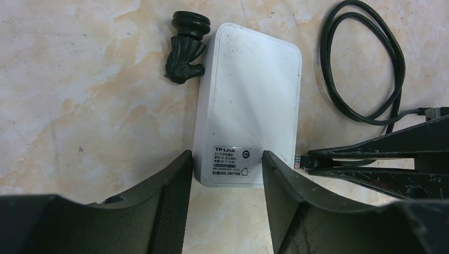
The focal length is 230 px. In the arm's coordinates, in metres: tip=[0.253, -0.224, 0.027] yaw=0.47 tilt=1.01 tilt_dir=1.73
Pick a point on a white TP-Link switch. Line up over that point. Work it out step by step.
White TP-Link switch: at (247, 106)
Where the gripper would land: (228, 156)
Error right in the image: about 0.010 m
Error up in the image: about 0.032 m
Image right, in the arm's axes = (cos(yaw), sin(yaw)) = (cos(0.47), sin(0.47)) = (0.892, 0.453)
Image up, in the arm's axes = (-sin(yaw), cos(yaw)) = (-0.453, 0.892)
Move = error right * image right + error up * image up = 0.010 * (0.892, 0.453) + 0.032 * (-0.453, 0.892) = (-0.006, 0.033) m
New position = tip + move = (0.253, -0.224) + (-0.006, 0.033) = (0.247, -0.191) m
Distance to move = sqrt((-0.006)^2 + 0.033^2) = 0.034 m
Lined up before the move (within 0.02 m)? 0.034 >= 0.02, so no
